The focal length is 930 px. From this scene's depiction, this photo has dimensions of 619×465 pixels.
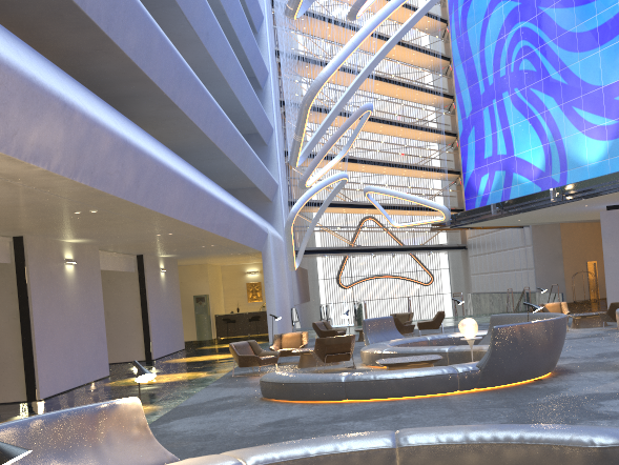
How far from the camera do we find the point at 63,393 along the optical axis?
20.5 metres

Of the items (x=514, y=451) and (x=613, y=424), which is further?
(x=613, y=424)

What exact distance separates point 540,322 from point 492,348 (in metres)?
1.07

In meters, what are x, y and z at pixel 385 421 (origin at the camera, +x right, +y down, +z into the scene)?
(0.98, 2.45, 11.94)

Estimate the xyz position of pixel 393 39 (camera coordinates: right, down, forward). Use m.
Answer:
(2.82, -6.42, 31.48)

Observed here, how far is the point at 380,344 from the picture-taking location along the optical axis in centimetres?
2116

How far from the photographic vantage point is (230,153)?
2838 centimetres

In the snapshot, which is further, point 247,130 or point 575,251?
point 575,251

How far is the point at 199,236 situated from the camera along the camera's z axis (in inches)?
961

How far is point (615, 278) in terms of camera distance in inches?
1417

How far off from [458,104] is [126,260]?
21431mm

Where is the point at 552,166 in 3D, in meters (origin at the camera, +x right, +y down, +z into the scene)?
(9.58, -2.59, 36.65)

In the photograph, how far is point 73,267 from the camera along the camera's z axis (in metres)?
22.5

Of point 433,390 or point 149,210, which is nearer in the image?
point 433,390

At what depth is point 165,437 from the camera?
40.4ft

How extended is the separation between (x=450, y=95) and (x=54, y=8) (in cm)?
5033

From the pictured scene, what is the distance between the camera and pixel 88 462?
7.42m

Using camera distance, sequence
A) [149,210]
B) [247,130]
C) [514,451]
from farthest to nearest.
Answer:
[247,130] > [149,210] > [514,451]

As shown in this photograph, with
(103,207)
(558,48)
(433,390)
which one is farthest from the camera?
(558,48)

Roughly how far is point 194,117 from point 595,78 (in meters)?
17.3

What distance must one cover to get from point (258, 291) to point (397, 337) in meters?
24.5

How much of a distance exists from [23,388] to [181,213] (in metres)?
4.92

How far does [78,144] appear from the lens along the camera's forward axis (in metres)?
11.9
